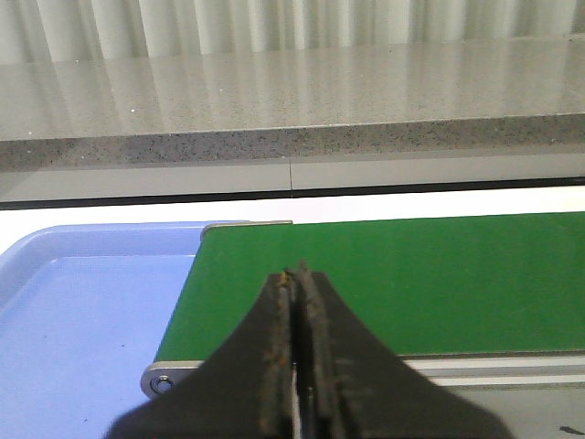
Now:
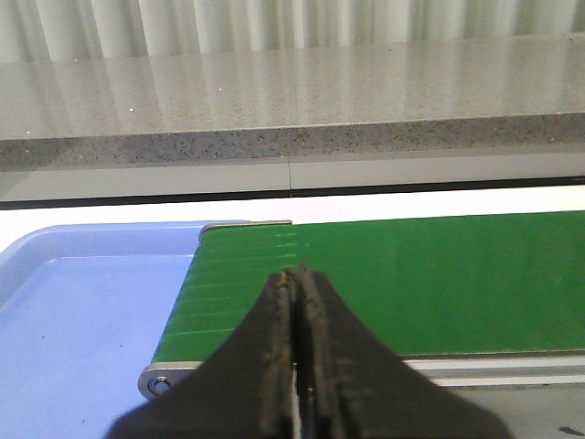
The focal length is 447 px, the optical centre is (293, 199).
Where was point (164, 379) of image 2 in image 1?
[166, 378]
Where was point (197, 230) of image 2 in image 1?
[199, 230]
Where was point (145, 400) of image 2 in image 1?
[147, 399]
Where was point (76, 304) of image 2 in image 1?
[77, 304]
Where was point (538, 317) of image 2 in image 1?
[539, 317]
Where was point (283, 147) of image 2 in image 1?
[284, 148]
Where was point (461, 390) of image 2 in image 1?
[461, 389]
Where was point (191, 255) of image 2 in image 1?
[193, 255]
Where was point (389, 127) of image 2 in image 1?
[390, 128]
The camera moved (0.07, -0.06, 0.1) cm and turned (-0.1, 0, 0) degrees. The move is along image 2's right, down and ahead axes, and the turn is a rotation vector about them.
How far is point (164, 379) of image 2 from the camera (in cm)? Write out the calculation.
Match in image 1: (166, 378)
Lens distortion: small
Without the rotation = (166, 378) rotated by (0.1, 0, 0) degrees = (166, 377)
Disparity in x = 166 - 164 = 2 px, too small to triangulate
Depth: about 24.6 cm
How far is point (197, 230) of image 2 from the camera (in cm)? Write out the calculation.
Match in image 1: (199, 230)
Lens distortion: small
Without the rotation = (199, 230) rotated by (0.1, 0, 0) degrees = (199, 229)
Disparity in x = 199 - 197 = 2 px, too small to triangulate
Depth: about 45.7 cm
